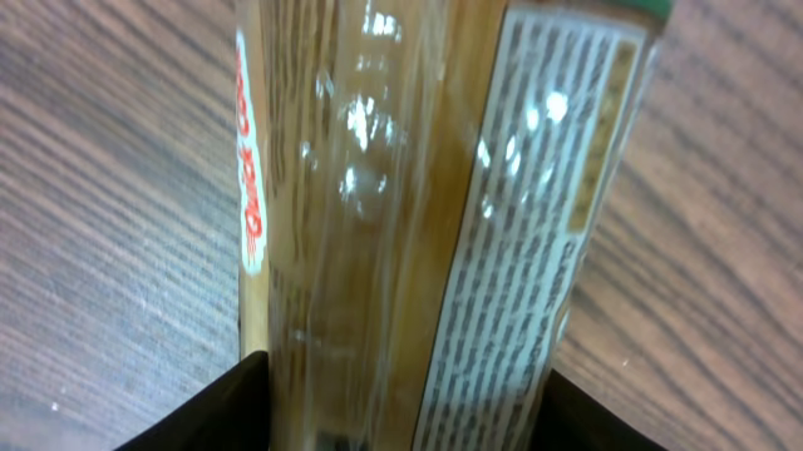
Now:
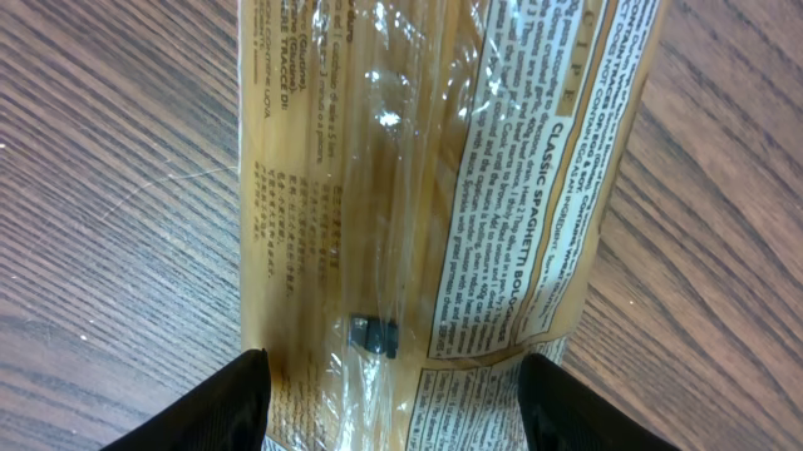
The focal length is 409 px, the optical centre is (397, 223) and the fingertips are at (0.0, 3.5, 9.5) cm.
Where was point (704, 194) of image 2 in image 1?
[694, 255]
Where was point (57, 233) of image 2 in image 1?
[27, 303]
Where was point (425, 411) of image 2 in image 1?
out of view
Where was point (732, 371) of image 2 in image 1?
[733, 430]
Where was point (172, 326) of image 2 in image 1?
[148, 394]
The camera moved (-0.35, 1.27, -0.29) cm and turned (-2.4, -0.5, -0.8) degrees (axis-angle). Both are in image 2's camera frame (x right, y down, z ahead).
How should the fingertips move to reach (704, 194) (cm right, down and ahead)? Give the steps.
Same point in image 1: (694, 255)
Lens distortion: small
With the camera's turn undone = (694, 255) rotated by (2.4, 0.5, 0.8) degrees = (698, 242)
Shift in y = 242 - 194 = 48 px
Pixels from centre = 242 - 223 = 19 px
Depth = (focal length * move down - pixels from centre * move ahead) / shift = (409 * 1.27 - 19 * (-0.29)) / 48 = (519.43 - (-5.51)) / 48 = 524.94 / 48 = 10.9 cm
Right of the camera = (x - centre x) * depth / focal length = (704 - 397) * 10.9 / 409 = 8.2 cm
Down from the camera = (y - centre y) * depth / focal length = (194 - 223) * 10.9 / 409 = -0.8 cm
Offset = (right, down, depth) - fingertips = (8.2, -0.8, 10.9) - (0.0, 3.5, 9.5) = (8.2, -4.3, 1.4) cm
Is that point where the fingertips would close? no
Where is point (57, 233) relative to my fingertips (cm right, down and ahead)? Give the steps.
Same point in image 1: (27, 303)
Lens distortion: small
With the camera's turn undone = (27, 303) rotated by (2.4, 0.5, 0.8) degrees = (35, 280)
Shift in y = 280 - 233 = 47 px
Pixels from centre = 280 - 223 = 57 px
Depth = (focal length * move down - pixels from centre * move ahead) / shift = (409 * 1.27 - 57 * (-0.29)) / 47 = (519.43 - (-16.53)) / 47 = 535.96 / 47 = 11.4 cm
Right of the camera = (x - centre x) * depth / focal length = (57 - 397) * 11.4 / 409 = -9.5 cm
Down from the camera = (y - centre y) * depth / focal length = (233 - 223) * 11.4 / 409 = 0.3 cm
Offset = (right, down, depth) - fingertips = (-9.5, 0.3, 11.4) - (0.0, 3.5, 9.5) = (-9.5, -3.2, 1.9) cm
Is that point where the fingertips would close? no
